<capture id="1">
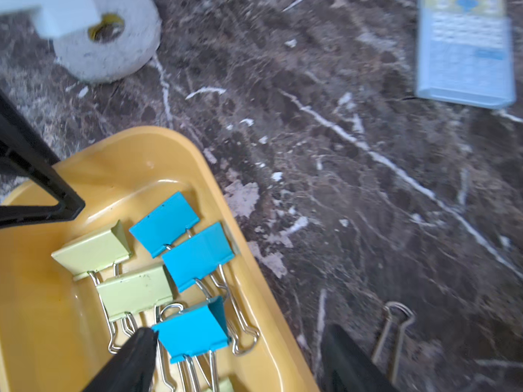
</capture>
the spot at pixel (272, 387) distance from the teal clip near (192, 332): 0.077 m
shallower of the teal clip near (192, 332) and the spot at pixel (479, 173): the teal clip near (192, 332)
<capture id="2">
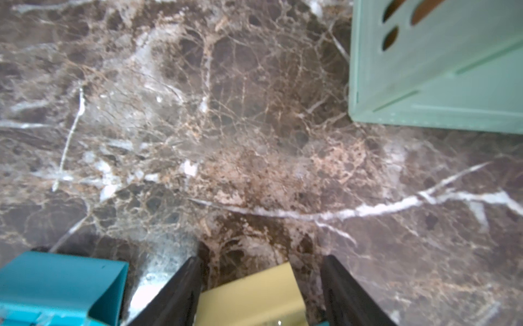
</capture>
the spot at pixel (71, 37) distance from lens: 0.095 m
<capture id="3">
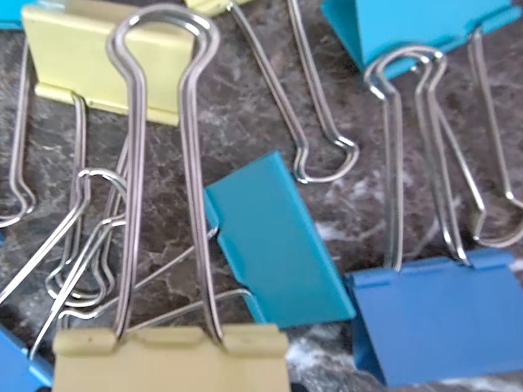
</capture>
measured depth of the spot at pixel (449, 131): 0.152 m
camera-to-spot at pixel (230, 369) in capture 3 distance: 0.088 m
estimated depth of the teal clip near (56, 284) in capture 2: 0.081 m
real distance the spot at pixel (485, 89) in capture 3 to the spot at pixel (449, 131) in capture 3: 0.018 m
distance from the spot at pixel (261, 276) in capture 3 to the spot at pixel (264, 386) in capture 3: 0.052 m
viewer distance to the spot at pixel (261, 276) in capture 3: 0.139 m
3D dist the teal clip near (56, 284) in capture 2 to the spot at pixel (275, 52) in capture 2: 0.147 m
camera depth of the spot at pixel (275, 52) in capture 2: 0.101 m
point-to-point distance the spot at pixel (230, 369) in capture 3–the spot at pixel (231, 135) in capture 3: 0.080 m
